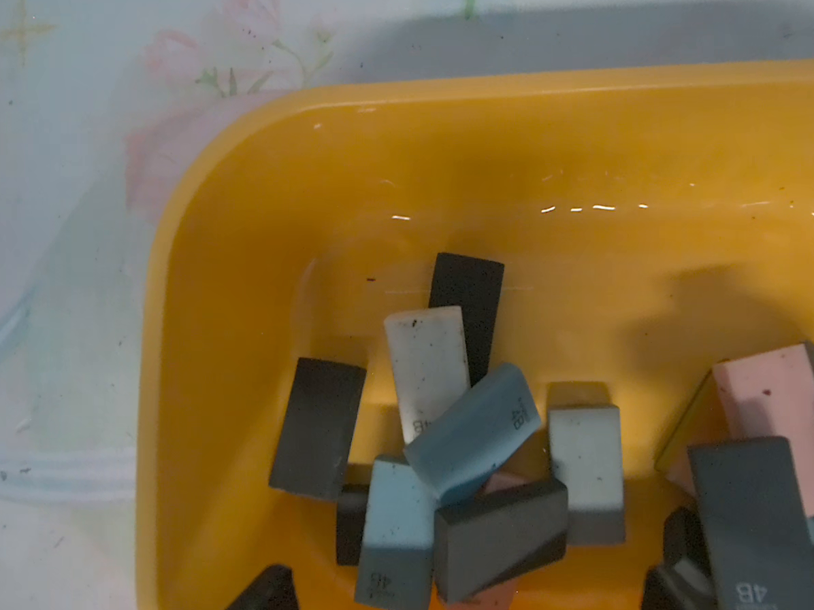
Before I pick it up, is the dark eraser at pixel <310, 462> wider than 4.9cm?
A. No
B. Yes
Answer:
A
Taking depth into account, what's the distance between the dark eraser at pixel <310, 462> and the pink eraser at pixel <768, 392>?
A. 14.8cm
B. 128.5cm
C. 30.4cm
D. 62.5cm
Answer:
A
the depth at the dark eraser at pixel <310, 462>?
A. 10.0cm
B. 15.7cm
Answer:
B
